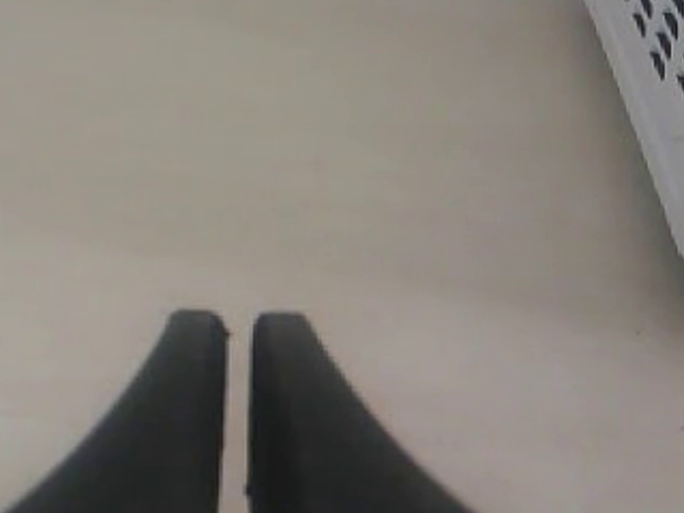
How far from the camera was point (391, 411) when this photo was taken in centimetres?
36.9

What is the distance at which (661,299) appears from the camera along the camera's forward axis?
43.5 centimetres

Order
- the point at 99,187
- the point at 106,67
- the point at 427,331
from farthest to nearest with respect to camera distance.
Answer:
1. the point at 106,67
2. the point at 99,187
3. the point at 427,331

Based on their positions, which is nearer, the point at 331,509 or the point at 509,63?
the point at 331,509

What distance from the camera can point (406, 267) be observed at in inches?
16.99

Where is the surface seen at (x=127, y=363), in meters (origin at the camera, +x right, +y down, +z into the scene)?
(-0.075, 0.038, 0.372)

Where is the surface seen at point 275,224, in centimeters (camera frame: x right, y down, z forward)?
(-2.8, -1.3, 44.5)

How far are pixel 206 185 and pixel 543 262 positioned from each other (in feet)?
0.48

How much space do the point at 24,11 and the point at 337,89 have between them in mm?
185

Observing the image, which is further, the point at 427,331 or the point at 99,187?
the point at 99,187

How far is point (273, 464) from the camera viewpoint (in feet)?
0.27

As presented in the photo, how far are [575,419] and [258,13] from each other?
1.065 ft

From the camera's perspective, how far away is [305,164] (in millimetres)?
484

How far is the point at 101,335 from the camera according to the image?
1.249ft

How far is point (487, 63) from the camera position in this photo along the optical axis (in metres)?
0.58

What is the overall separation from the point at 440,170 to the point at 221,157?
101mm

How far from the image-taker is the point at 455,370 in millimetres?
389

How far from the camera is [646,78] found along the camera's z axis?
1.648 feet

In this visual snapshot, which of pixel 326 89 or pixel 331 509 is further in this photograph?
pixel 326 89

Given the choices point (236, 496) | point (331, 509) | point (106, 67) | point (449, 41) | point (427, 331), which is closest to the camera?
point (331, 509)

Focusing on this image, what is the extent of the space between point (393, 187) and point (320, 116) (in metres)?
0.07

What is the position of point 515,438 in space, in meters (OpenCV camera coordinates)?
(0.057, 0.060, 0.367)

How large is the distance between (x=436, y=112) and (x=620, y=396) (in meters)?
0.20
